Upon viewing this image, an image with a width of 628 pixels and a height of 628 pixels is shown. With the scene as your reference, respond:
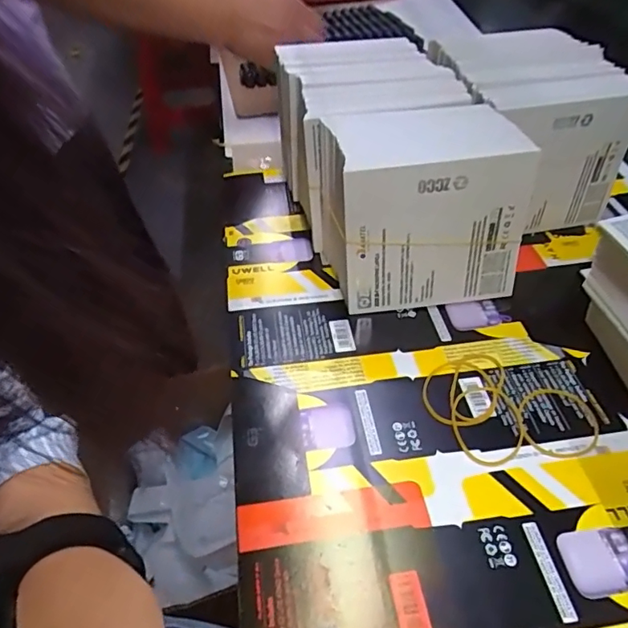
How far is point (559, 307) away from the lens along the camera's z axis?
48.8cm

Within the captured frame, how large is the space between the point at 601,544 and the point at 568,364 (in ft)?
0.388

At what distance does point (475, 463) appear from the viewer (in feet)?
0.971

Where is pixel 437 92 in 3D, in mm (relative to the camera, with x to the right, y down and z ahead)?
(92, -165, 390)

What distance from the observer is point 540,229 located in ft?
1.458

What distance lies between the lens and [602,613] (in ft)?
0.793

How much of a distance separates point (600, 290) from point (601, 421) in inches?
3.20

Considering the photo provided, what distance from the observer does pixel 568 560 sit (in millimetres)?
258

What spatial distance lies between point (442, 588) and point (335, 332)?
0.580ft

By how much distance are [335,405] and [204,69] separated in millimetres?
614

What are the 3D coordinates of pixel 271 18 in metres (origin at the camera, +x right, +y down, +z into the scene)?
(-0.051, -0.353, 0.626)

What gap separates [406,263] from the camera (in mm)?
363

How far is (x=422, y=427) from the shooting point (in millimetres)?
311

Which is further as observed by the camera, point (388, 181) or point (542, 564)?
point (388, 181)

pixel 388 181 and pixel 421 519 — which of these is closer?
pixel 421 519

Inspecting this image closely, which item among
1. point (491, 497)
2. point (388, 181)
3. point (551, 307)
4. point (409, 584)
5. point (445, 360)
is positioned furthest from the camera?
point (551, 307)

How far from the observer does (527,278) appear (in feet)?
1.583

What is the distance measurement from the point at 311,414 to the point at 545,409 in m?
0.143

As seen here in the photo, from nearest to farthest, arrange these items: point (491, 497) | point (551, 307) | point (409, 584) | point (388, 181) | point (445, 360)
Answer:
point (409, 584) < point (491, 497) < point (388, 181) < point (445, 360) < point (551, 307)

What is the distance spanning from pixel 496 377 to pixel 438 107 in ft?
0.636

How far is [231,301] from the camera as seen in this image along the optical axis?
39.6cm

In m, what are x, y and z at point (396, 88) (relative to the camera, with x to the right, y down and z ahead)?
(0.063, -0.171, 0.398)
